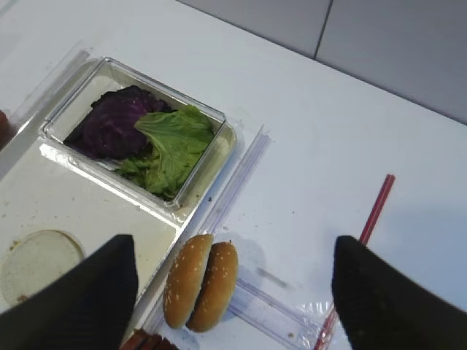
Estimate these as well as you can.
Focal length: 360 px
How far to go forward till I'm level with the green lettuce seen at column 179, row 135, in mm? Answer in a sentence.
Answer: The approach depth from the fingertips to the green lettuce seen at column 179, row 135 is about 343 mm.
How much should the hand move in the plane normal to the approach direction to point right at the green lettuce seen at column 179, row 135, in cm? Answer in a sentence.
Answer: To center the green lettuce seen at column 179, row 135 on the tool axis, the gripper moves 7.1 cm to the left and 6.1 cm down.
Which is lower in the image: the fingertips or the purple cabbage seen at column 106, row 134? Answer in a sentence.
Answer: The fingertips are lower in the image.
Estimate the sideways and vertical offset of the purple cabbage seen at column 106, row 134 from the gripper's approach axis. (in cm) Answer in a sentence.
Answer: To center the purple cabbage seen at column 106, row 134 on the tool axis, the gripper moves 15.9 cm to the left and 5.5 cm down.
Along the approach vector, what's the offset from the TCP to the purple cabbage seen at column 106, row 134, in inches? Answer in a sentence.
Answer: For the fingertips to be even with the purple cabbage seen at column 106, row 134, the arm must advance 13.0 in.
